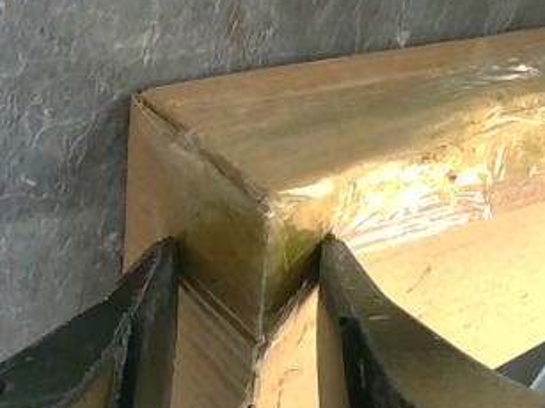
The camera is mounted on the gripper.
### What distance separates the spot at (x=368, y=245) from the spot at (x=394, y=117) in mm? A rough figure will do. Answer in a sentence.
The actual distance between the spot at (x=368, y=245) and the spot at (x=394, y=117) is close to 28 millimeters.

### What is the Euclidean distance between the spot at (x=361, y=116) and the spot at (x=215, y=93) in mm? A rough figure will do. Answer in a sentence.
A straight line from the spot at (x=361, y=116) to the spot at (x=215, y=93) would be 32 millimeters long.

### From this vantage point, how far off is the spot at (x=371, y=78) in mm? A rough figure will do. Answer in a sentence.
From where the picture was taken, the spot at (x=371, y=78) is about 168 millimeters away.

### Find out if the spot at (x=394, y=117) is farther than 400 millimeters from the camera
Nope

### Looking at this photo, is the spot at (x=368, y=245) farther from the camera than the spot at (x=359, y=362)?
Yep

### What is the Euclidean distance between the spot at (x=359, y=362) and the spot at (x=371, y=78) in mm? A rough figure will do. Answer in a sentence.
The real-world distance between the spot at (x=359, y=362) and the spot at (x=371, y=78) is approximately 93 millimeters.

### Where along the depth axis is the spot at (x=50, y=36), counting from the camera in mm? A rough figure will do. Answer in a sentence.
Measured from the camera, the spot at (x=50, y=36) is 131 millimeters away.

